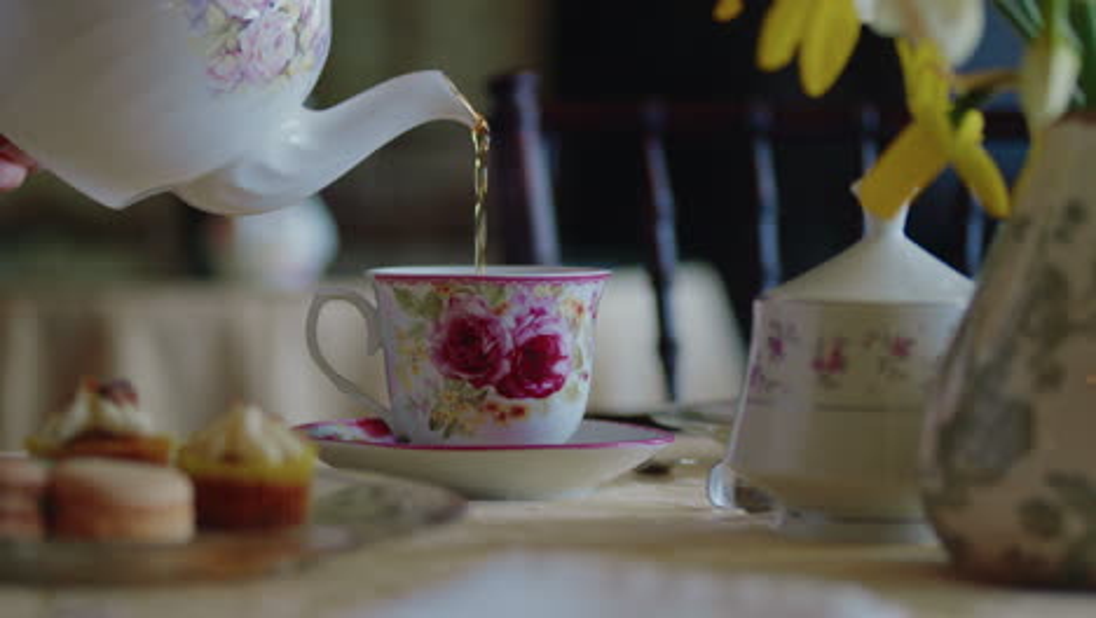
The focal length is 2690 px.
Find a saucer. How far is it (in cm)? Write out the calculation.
Position in the image: (495, 462)
Endpoints: (298, 429), (668, 443)
Apparent size = sqrt((668 - 298)^2 + (443 - 429)^2) = 370 px
Physical size ≈ 15.2 cm
Distance from the camera = focal length * physical size / apparent size = 2690 * 15.2 / 370 = 110.5 cm
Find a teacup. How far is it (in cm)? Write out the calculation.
Position in the image: (476, 352)
Endpoints: (310, 345), (593, 354)
Apparent size = sqrt((593 - 310)^2 + (354 - 345)^2) = 283 px
Physical size ≈ 12.0 cm
Distance from the camera = focal length * physical size / apparent size = 2690 * 12.0 / 283 = 114.1 cm
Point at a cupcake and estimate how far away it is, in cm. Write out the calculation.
Position in the image: (101, 427)
Endpoints: (33, 434), (169, 438)
Apparent size = sqrt((169 - 33)^2 + (438 - 434)^2) = 136 px
Physical size ≈ 5.0 cm
Distance from the camera = focal length * physical size / apparent size = 2690 * 5.0 / 136 = 98.9 cm
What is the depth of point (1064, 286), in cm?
89.7
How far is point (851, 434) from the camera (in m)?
0.994
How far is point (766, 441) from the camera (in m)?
1.011
